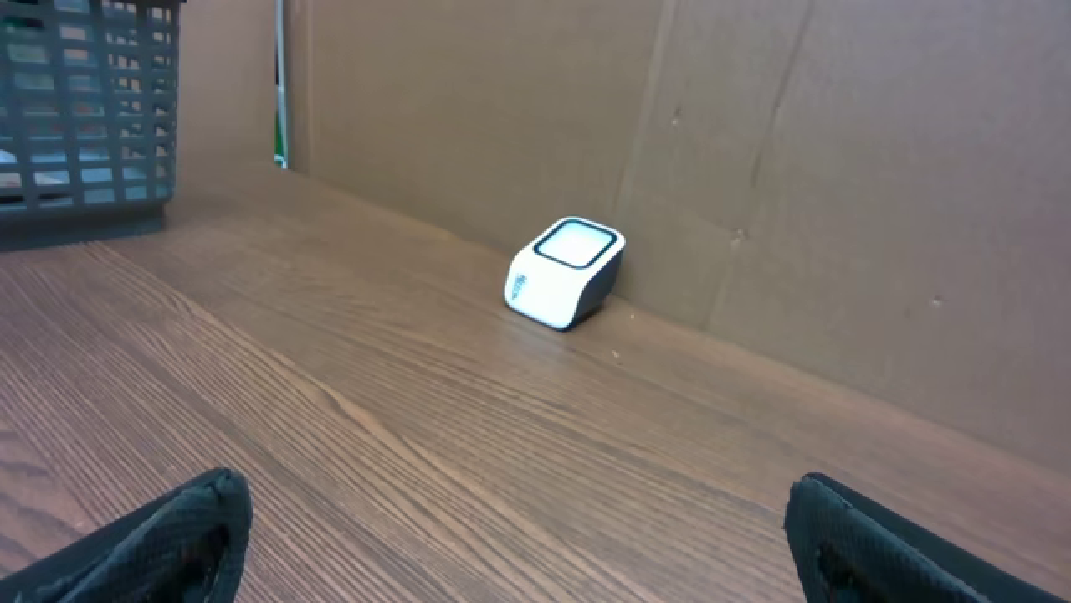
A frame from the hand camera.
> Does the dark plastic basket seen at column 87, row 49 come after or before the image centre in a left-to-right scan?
before
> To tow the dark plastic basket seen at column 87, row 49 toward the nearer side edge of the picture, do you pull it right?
no
